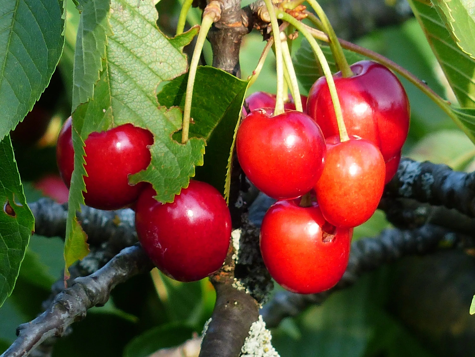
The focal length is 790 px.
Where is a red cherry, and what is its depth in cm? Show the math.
Position in the image: (365, 106)
Edges: (311, 87), (408, 123)
Size in pixels = sqrt((408 - 311)^2 + (123 - 87)^2) = 103 px
Actual size: about 2.5 cm
Depth = focal length * actual size / size in pixels = 790 * 2.5 / 103 = 19.2 cm
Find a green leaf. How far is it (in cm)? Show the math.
Position in the image: (210, 116)
Edges: (202, 66), (221, 192)
Size in pixels = sqrt((221 - 202)^2 + (192 - 66)^2) = 127 px
Actual size: about 2.9 cm
Depth = focal length * actual size / size in pixels = 790 * 2.9 / 127 = 18.0 cm
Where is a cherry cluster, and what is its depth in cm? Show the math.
Position in the image: (321, 171)
Edges: (280, 283), (365, 60)
Size in pixels = sqrt((365 - 280)^2 + (283 - 60)^2) = 239 px
Actual size: about 5.6 cm
Depth = focal length * actual size / size in pixels = 790 * 5.6 / 239 = 18.5 cm
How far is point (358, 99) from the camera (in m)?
0.189
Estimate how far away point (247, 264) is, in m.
0.213
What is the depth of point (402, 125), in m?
0.192
